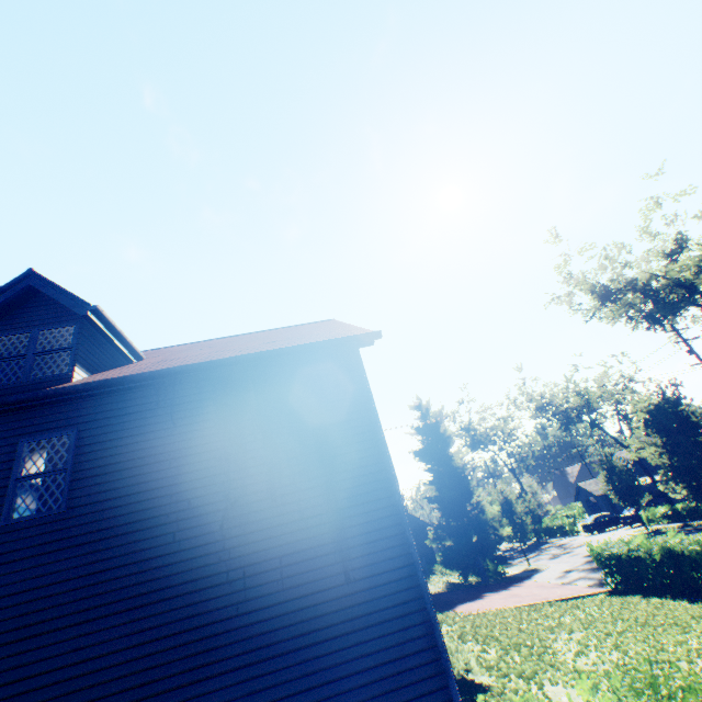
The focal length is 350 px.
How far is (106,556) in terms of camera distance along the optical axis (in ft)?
20.0

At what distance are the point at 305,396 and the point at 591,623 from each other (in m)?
11.1

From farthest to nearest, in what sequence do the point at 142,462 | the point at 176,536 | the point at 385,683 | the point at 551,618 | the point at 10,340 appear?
the point at 551,618 > the point at 10,340 > the point at 142,462 > the point at 176,536 > the point at 385,683

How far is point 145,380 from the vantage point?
7465mm

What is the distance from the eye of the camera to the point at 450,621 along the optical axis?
34.1 feet

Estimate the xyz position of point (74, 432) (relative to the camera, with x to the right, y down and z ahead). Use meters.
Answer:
(-5.60, 1.65, 7.10)

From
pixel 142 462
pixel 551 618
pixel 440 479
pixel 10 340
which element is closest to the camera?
pixel 142 462

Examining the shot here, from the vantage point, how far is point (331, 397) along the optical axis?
308 inches

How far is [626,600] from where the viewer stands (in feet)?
41.9

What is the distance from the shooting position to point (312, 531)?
21.1ft

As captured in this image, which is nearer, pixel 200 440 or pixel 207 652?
pixel 207 652

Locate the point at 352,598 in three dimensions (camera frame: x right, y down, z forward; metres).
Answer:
(0.03, 4.19, 5.95)

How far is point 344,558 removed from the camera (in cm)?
624

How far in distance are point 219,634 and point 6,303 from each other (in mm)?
8860

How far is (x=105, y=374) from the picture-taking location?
27.5 feet

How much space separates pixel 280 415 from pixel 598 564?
706 inches

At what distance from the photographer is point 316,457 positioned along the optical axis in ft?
23.4

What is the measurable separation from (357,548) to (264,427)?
2.95 m

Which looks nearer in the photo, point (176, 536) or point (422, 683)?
point (422, 683)

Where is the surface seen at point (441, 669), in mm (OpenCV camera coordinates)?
(1426, 5021, 5531)

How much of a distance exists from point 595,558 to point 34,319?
2318cm

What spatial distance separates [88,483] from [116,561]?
1589 mm
